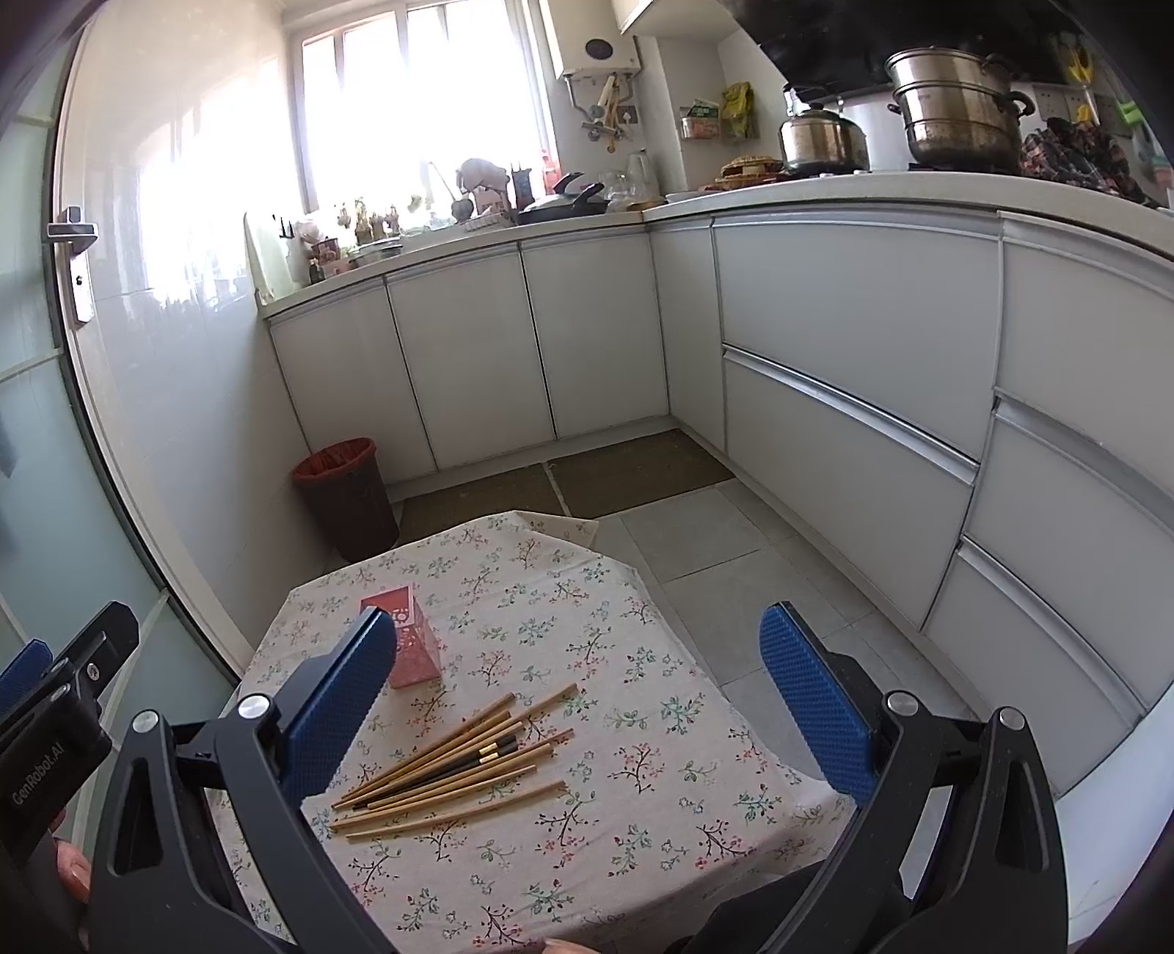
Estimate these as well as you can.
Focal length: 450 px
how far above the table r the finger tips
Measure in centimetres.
around 33.0 centimetres

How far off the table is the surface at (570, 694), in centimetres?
around 0.0 centimetres

